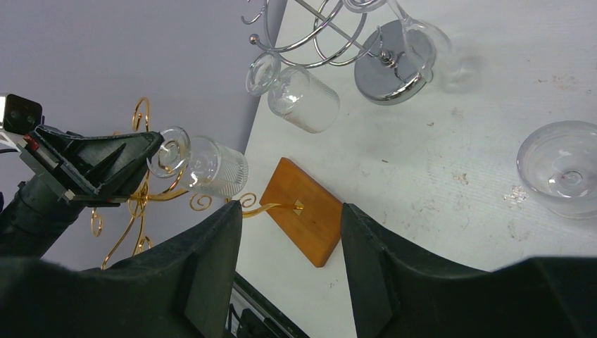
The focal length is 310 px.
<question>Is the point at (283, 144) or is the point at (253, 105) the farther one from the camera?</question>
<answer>It's the point at (253, 105).</answer>
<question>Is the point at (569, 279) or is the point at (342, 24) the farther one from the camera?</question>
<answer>That would be the point at (342, 24).</answer>
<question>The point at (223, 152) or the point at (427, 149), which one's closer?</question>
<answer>The point at (223, 152) is closest.</answer>
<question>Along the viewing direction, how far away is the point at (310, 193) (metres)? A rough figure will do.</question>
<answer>Close to 0.59 m.</answer>
